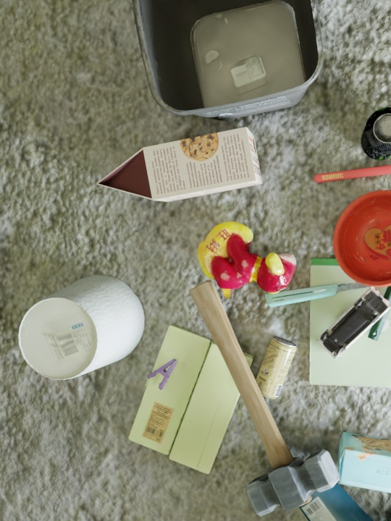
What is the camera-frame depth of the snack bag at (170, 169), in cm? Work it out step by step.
Edge pixels: (98, 183), (257, 153)
True span parallel to the image plane ≈ 22.0 cm
Span in pixels = sqrt((257 - 98)^2 + (183 - 153)^2) = 162 px
Focal length ≈ 660 px
Distance = focal length * true span / span in pixels = 660 * 22.0 / 162 = 89.6 cm
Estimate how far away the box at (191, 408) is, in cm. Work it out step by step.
Edge pixels: (208, 338), (163, 453)
True span parallel to the image plane ≈ 18.0 cm
Span in pixels = sqrt((208 - 163)^2 + (453 - 338)^2) = 123 px
Distance = focal length * true span / span in pixels = 660 * 18.0 / 123 = 96.6 cm
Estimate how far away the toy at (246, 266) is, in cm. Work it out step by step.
Edge pixels: (197, 259), (296, 259)
True span parallel to the image plane ≈ 13.7 cm
Span in pixels = 296 - 197 = 99 px
Distance = focal length * true span / span in pixels = 660 * 13.7 / 99 = 91.3 cm
